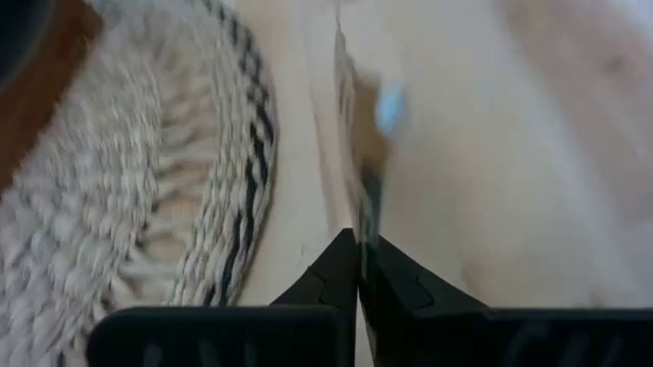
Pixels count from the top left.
Of the spot at pixel [630, 253] and the spot at pixel [227, 167], nearest the camera position is the spot at pixel [630, 253].
From where the picture was taken, the mat at pixel [134, 174] is about 7 inches away.
The picture puts the sachet at pixel [359, 153] at a depth of 6 inches.
The range from the camera to the spot at pixel [32, 194] is 7 inches.
